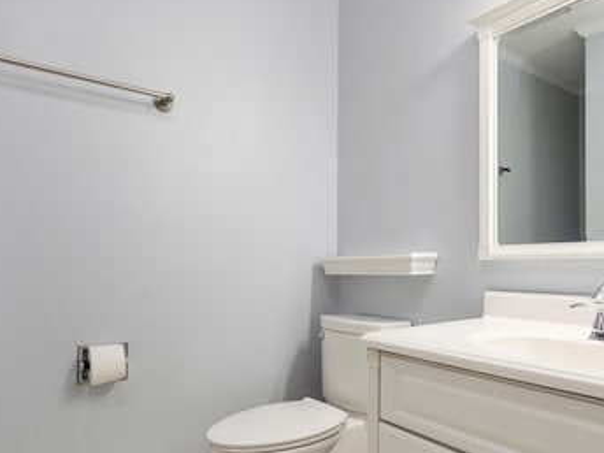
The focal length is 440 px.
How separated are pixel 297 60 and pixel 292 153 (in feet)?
1.38

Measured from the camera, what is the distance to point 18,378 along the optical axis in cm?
144

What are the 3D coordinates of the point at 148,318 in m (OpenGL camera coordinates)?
(-0.54, -0.34, -1.65)

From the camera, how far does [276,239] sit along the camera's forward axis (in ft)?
6.34

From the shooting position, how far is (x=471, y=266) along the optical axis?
1432mm

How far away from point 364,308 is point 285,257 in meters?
0.41

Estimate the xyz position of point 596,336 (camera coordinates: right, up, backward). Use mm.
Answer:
(684, -255, -933)

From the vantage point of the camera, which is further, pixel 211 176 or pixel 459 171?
pixel 211 176

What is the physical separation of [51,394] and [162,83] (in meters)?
1.13

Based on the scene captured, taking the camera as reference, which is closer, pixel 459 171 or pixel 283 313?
pixel 459 171

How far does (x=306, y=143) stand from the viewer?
2042 millimetres

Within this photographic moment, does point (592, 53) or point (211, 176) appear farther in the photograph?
point (211, 176)

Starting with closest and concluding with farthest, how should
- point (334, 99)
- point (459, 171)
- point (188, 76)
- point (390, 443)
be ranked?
point (390, 443) < point (459, 171) < point (188, 76) < point (334, 99)

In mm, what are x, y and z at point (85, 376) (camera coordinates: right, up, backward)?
(-702, -504, -1519)

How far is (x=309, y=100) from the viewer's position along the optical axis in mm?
2070

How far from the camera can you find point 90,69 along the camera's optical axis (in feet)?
5.34

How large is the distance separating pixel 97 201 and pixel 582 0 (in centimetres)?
160

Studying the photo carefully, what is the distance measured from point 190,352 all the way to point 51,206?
68 cm

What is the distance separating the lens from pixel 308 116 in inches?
81.0

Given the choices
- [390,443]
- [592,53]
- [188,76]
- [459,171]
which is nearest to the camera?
[390,443]

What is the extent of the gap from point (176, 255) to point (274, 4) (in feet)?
3.80

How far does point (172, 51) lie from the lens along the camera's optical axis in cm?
178

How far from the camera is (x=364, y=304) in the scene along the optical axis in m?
1.90
